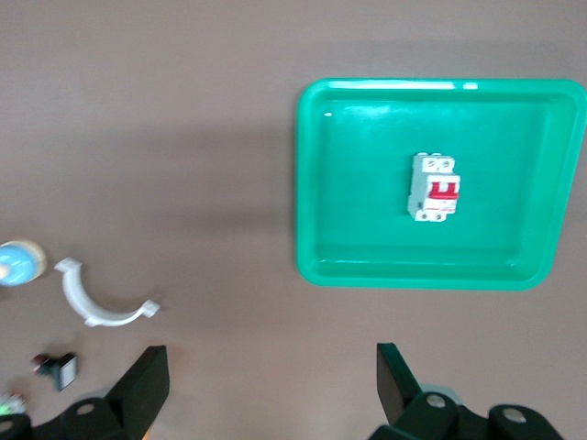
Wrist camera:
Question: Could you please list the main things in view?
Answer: Green tray, white and red switch, white curved piece, round blue object, small black part, black gripper fingers

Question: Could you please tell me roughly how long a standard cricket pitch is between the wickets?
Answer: About 20 metres (22 yards)

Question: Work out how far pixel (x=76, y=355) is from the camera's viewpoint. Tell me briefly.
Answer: 576 mm from the camera.

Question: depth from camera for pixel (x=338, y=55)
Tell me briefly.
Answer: Looks like 422 mm.

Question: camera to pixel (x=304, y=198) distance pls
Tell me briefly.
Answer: About 456 mm from the camera.

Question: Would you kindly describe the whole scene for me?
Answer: A green tray holding a small white and red switch-like device rests on a plain greyish-brown surface. A white curved piece, a round blue object and a few other small items lie to the left. Two black gripper fingers reach in from the bottom edge.

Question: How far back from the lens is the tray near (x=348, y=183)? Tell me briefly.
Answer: Estimated at 468 mm.

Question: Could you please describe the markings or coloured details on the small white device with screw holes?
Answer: It has a white body with a red switch lever and small round terminal holes at its ends.

